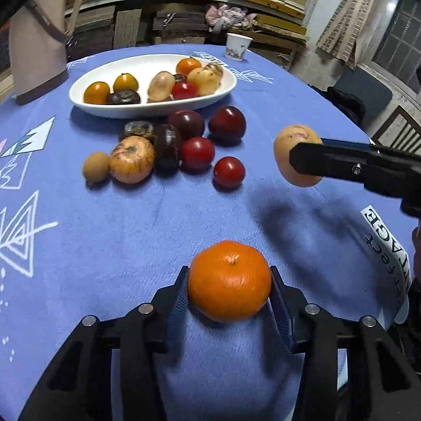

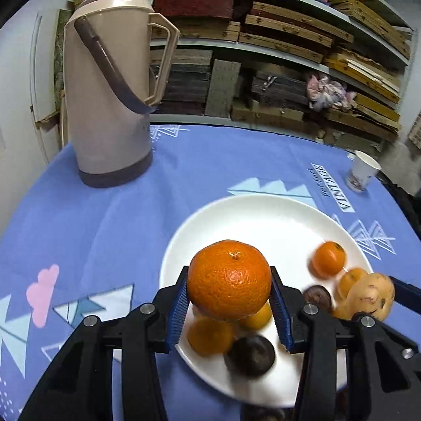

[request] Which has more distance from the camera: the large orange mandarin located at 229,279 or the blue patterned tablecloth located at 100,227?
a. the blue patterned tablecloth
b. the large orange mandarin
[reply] a
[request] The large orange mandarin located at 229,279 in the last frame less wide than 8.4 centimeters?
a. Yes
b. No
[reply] a
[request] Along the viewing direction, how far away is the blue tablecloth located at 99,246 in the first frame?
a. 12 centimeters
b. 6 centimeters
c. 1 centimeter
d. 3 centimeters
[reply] a
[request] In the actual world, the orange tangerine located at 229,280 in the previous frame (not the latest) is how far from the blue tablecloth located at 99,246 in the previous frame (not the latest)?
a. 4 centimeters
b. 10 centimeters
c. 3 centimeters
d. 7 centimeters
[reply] b
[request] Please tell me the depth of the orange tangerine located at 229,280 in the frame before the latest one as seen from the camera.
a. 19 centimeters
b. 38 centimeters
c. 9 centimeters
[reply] c
